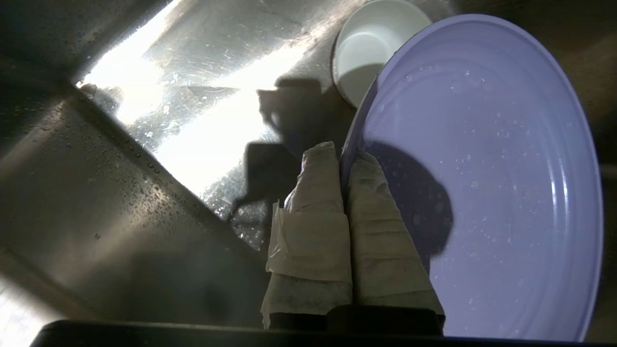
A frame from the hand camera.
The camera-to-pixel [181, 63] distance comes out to 318 mm.
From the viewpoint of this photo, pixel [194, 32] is 317 mm away.
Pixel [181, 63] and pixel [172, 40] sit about 24 mm from each other.
